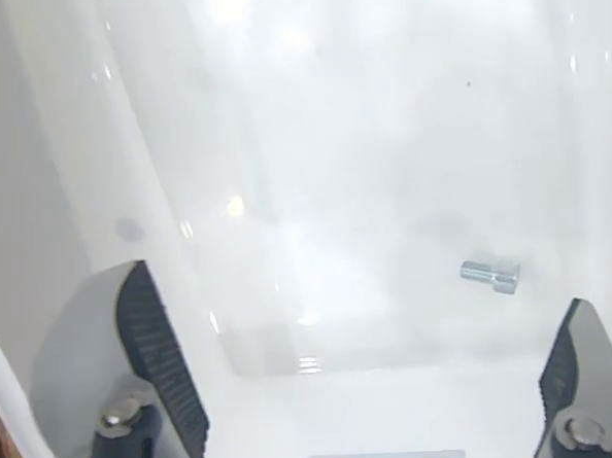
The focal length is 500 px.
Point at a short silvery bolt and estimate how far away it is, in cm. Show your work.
Location: (493, 274)
Opposite edges: (460, 274), (517, 280)
Span in the image = √((517 - 460)² + (280 - 274)²) = 57 px
Real span ≈ 2.1 cm
Distance = focal length × real span / span in the image = 500 × 2.1 / 57 = 18.4 cm
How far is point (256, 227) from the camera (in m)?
0.21
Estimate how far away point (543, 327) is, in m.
0.19
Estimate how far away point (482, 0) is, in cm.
15.3
